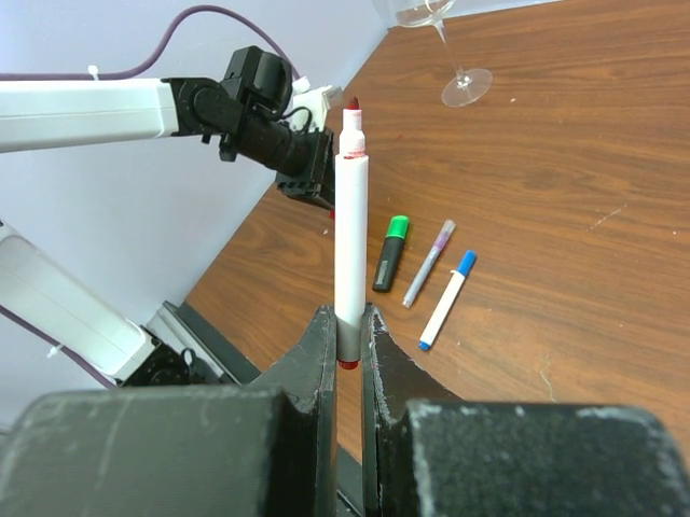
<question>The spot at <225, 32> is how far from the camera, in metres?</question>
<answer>~0.711 m</answer>
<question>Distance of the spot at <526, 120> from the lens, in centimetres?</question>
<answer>~54.6 cm</answer>
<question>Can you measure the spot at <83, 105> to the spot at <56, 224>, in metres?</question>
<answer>~0.351 m</answer>
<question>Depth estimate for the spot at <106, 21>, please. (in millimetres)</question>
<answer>~604 mm</answer>
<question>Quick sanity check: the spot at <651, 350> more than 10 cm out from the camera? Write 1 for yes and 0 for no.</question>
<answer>1</answer>
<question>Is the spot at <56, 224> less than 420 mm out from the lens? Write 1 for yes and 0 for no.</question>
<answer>0</answer>
